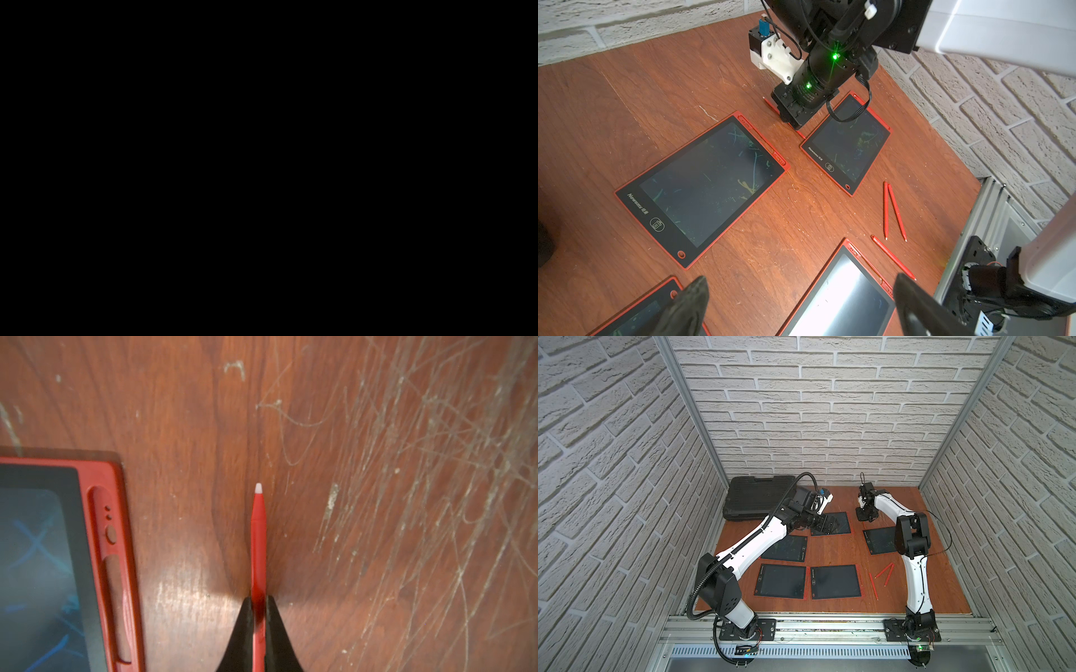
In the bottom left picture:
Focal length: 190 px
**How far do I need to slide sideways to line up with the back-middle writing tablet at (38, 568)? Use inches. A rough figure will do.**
Probably 4in to the left.

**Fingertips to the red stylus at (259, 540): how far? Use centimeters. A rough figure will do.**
I'd put it at 4cm.

